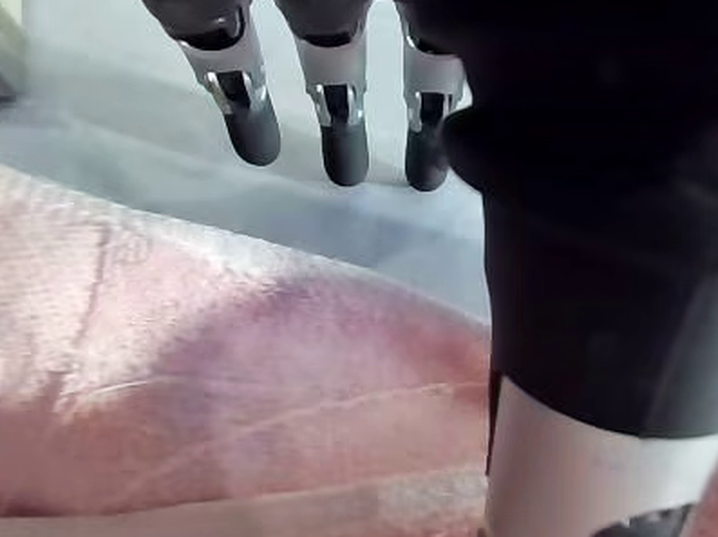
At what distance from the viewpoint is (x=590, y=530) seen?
0.071 metres

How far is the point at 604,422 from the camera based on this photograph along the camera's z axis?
0.062m

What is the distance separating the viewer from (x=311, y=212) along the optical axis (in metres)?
0.216

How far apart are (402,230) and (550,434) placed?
0.149 meters

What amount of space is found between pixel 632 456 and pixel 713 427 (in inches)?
0.41

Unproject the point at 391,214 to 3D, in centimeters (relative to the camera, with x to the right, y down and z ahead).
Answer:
(1.3, -2.2, 21.5)

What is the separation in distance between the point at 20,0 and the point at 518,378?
248 millimetres

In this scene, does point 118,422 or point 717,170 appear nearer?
point 717,170

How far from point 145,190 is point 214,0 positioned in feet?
0.393

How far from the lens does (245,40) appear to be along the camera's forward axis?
0.460ft

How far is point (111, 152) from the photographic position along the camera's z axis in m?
0.223

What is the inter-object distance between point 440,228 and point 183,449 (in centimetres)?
11.6

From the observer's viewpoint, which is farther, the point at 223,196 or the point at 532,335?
the point at 223,196

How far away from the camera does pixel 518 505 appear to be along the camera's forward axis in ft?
0.255

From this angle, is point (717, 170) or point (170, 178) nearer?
point (717, 170)

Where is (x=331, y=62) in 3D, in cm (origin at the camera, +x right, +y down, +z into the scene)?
(-0.7, -5.6, 14.9)

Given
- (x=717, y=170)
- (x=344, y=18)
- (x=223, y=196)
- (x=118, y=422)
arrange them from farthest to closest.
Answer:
(x=223, y=196), (x=118, y=422), (x=344, y=18), (x=717, y=170)

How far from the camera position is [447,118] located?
0.069 metres

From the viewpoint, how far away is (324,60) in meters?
0.149

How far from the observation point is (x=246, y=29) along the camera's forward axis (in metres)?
0.138

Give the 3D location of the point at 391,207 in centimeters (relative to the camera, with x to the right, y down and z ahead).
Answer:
(1.3, -2.4, 21.5)

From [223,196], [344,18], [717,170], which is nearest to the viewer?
[717,170]
